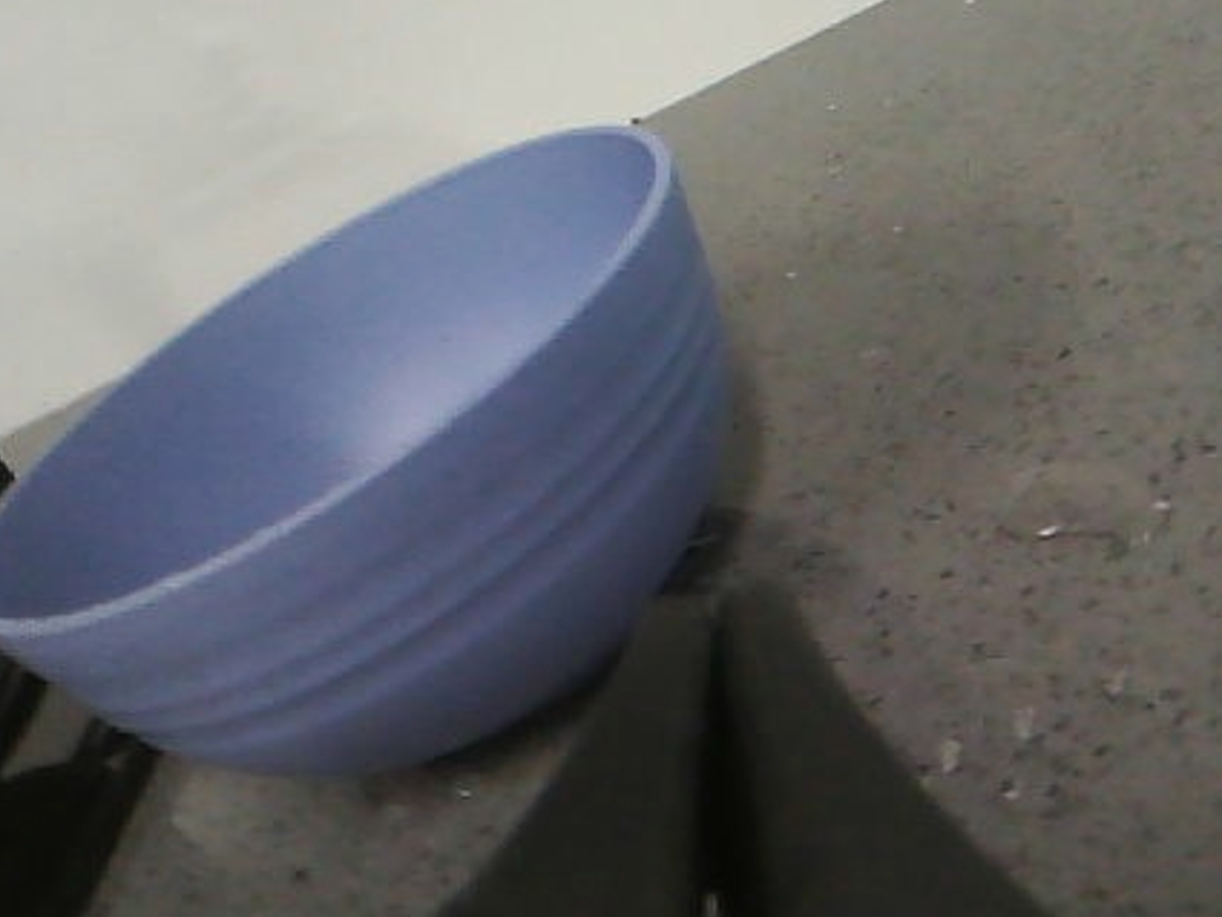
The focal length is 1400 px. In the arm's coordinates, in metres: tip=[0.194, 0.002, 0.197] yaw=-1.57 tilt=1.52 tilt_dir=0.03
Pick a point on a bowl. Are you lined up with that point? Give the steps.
Bowl: at (369, 498)
Where the gripper would land if it went straight down: below the picture
Gap right in the picture ≈ -0.057 m
Gap up in the picture ≈ 0.077 m
Picture right, in the arm's axes = (cos(yaw), sin(yaw)) = (cos(-1.57), sin(-1.57)) = (0.001, -1.000)
Picture up, in the arm's axes = (-sin(yaw), cos(yaw)) = (1.000, 0.001)
Move = gap right × picture right + gap up × picture up = -0.057 × (0.001, -1.000) + 0.077 × (1.000, 0.001) = (0.077, 0.057) m
New position = tip + move = (0.194, 0.002) + (0.077, 0.057) = (0.271, 0.059) m
Length of the move = √(0.077² + 0.057²) = 0.096 m
Lined up (within 0.02 m)? 0.096 ≥ 0.02, so no
